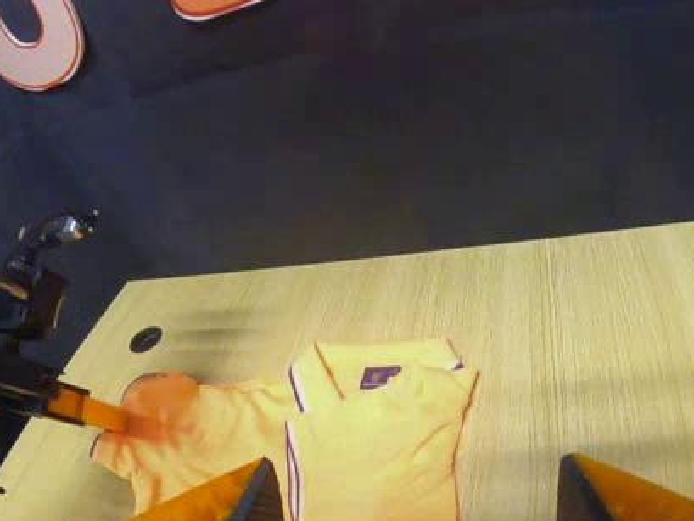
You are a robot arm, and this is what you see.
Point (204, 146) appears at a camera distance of 62.3 cm.
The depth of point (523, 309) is 54.0 cm.
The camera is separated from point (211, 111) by 57.8 cm.
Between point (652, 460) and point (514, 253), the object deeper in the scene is point (514, 253).
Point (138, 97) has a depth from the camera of 58.2 cm.
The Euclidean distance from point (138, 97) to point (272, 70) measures 18.2 cm.
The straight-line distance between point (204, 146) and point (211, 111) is 5.9 cm.
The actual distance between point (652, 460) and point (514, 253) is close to 33.4 cm.
